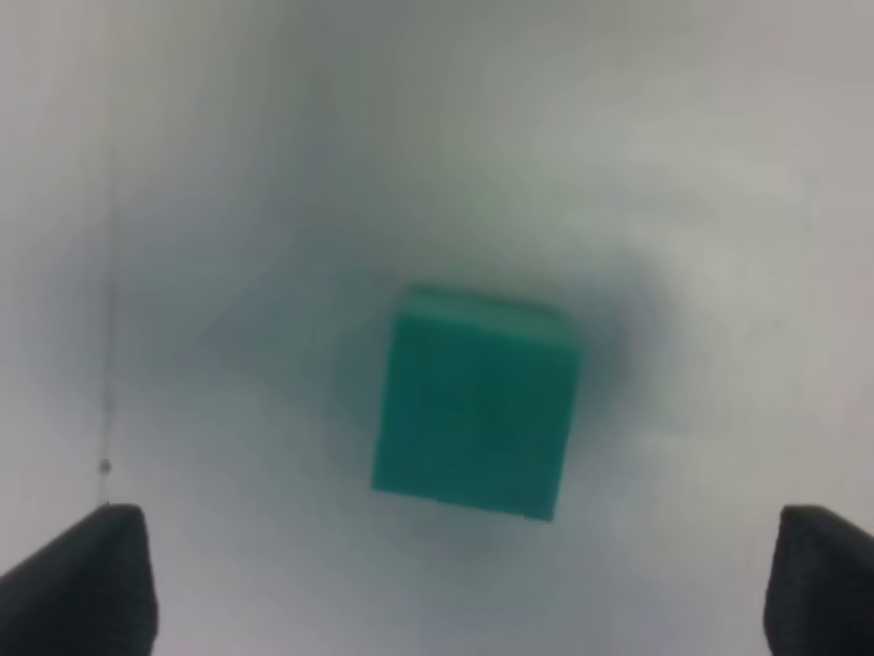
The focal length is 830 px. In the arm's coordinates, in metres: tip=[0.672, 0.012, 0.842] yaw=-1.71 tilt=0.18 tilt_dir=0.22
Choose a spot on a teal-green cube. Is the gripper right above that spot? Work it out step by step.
Teal-green cube: at (474, 405)
Going straight down, the gripper lands at: (476, 402)
Gap right in the picture ≈ 0.000 m
Gap up in the picture ≈ -0.001 m
Picture right, in the arm's axes = (cos(yaw), sin(yaw)) = (cos(-1.71), sin(-1.71)) = (-0.139, -0.990)
Picture up, in the arm's axes = (-sin(yaw), cos(yaw)) = (0.990, -0.139)
Move = gap right × picture right + gap up × picture up = 0.000 × (-0.139, -0.990) + (-0.001) × (0.990, -0.139) = (-0.001, 0.000) m
Goal = tip + move = (0.672, 0.012) + (-0.001, 0.000) = (0.671, 0.012) m
Distance to move = √((-0.001)² + 0.000²) = 0.001 m
Lined up (within 0.02 m)? 0.001 < 0.02, so yes
